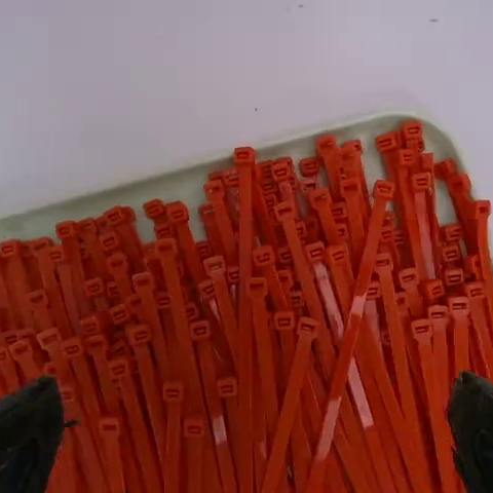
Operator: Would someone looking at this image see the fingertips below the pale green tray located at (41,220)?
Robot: yes
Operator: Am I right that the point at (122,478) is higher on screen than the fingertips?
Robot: no
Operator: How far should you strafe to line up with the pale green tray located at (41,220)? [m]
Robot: left 0.106 m
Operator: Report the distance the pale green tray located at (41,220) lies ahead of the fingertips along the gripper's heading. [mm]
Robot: approx. 115 mm
